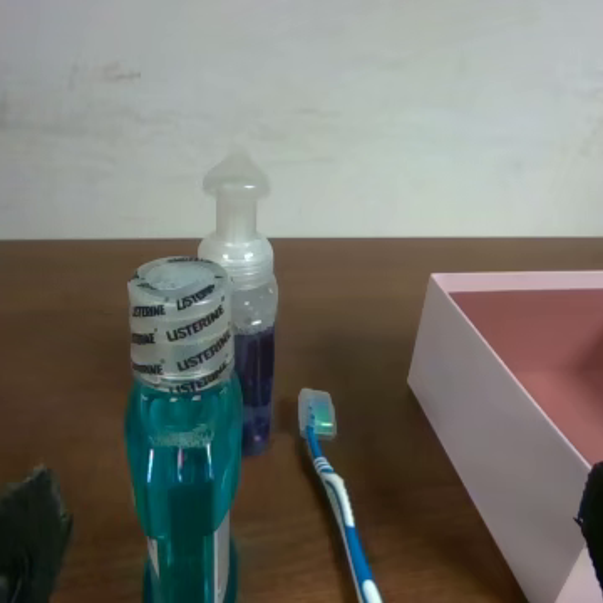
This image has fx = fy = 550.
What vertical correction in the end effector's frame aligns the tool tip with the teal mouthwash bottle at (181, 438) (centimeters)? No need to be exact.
Go 4 centimeters down.
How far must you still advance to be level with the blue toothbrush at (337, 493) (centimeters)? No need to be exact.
About 16 centimeters along the axis.
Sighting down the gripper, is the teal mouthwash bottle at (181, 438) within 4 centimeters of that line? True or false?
False
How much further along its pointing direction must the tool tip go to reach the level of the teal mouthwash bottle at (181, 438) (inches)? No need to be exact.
The teal mouthwash bottle at (181, 438): 2 inches.
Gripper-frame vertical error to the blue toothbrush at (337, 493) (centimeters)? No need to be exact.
It's 16 centimeters down.
